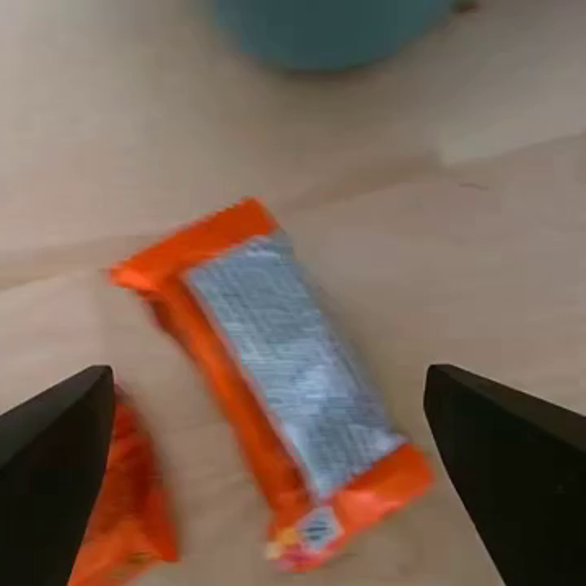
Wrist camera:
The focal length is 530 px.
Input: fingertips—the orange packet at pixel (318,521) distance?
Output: Approximately 30 millimeters.
